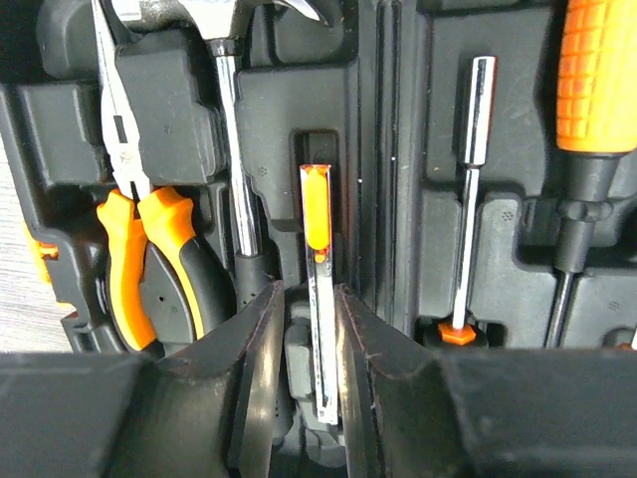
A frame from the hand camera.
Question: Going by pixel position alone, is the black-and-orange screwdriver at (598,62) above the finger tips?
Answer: Yes.

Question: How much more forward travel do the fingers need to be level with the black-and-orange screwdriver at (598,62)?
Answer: 26 millimeters.

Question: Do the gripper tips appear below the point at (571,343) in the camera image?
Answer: No.

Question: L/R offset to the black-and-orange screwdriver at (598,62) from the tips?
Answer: Right: 82 millimeters.

